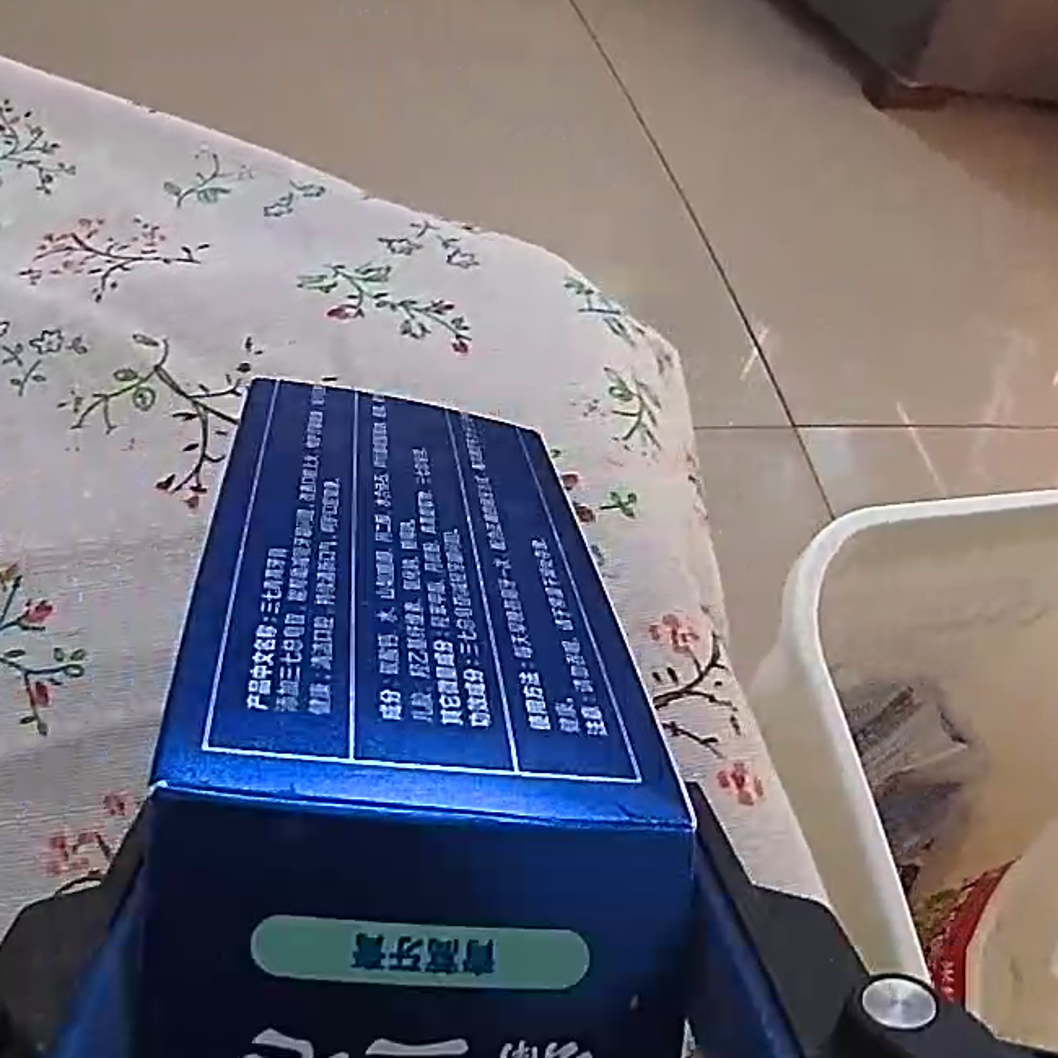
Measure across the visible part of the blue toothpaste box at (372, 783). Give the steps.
True size ≈ 5.2 cm
Opposite edges: (154, 771), (685, 801)
Size in the image = sqrt((685 - 154)^2 + (801 - 771)^2) = 532 px
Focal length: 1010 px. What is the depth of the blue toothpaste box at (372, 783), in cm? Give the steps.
Distance from the camera = focal length * true size / size in the image = 1010 * 5.2 / 532 = 9.9 cm
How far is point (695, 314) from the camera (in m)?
0.68
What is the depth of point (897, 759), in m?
0.36
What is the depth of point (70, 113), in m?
0.32
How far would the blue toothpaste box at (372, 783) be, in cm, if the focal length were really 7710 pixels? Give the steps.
Distance from the camera = focal length * true size / size in the image = 7710 * 5.2 / 532 = 75.4 cm
